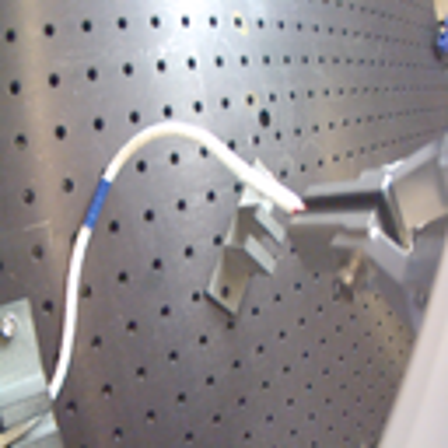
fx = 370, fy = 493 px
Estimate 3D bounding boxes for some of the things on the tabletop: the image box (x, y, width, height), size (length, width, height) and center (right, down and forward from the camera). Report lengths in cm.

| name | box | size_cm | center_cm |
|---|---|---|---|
| metal bracket | [206, 186, 78, 129] | [7.2, 3.0, 2.9] | [1.8, 1.4, 26.6] |

